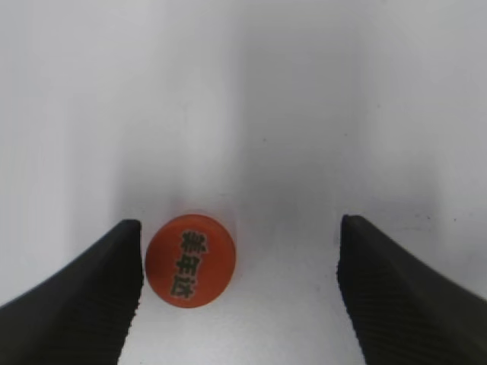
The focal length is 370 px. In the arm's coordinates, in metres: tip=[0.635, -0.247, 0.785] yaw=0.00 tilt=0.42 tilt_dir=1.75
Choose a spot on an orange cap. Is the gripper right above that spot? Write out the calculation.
Orange cap: pixel (190, 256)
Going straight down, the gripper lands at: (241, 247)
Gap right in the picture ≈ -0.014 m
Gap up in the picture ≈ 0.001 m
Picture right, in the arm's axes = (cos(yaw), sin(yaw)) = (cos(0.00), sin(0.00)) = (1.000, 0.000)
Picture up, in the arm's axes = (-sin(yaw), cos(yaw)) = (0.000, 1.000)
Move = gap right × picture right + gap up × picture up = -0.014 × (1.000, 0.000) + 0.001 × (0.000, 1.000) = (-0.014, 0.001) m
Target = tip + move = (0.635, -0.247) + (-0.014, 0.001) = (0.621, -0.246) m
Length of the move = √((-0.014)² + 0.001²) = 0.014 m
Lined up (within 0.02 m)? 0.014 < 0.02, so yes
